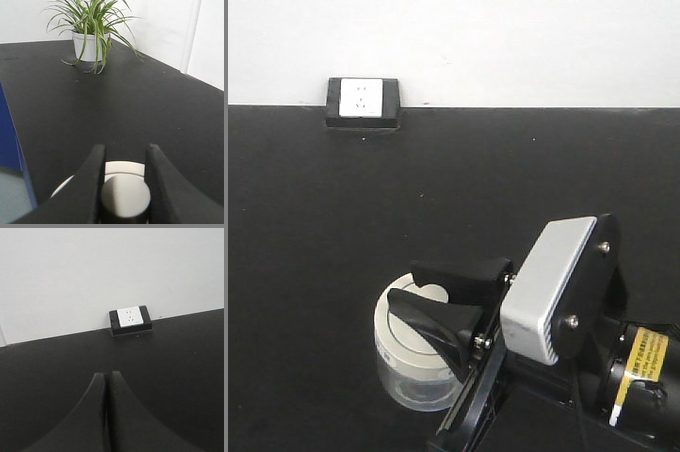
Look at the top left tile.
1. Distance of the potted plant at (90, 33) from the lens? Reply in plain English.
The estimated depth of the potted plant at (90, 33) from the camera is 104.3 cm.
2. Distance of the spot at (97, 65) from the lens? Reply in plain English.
The estimated depth of the spot at (97, 65) from the camera is 107.6 cm.
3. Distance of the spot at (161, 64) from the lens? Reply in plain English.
The estimated depth of the spot at (161, 64) from the camera is 114.6 cm.
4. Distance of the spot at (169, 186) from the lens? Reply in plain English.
The estimated depth of the spot at (169, 186) from the camera is 8.1 cm.
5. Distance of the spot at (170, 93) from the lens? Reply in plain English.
The estimated depth of the spot at (170, 93) from the camera is 84.8 cm.
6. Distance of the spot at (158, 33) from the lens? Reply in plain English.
The estimated depth of the spot at (158, 33) from the camera is 115.9 cm.
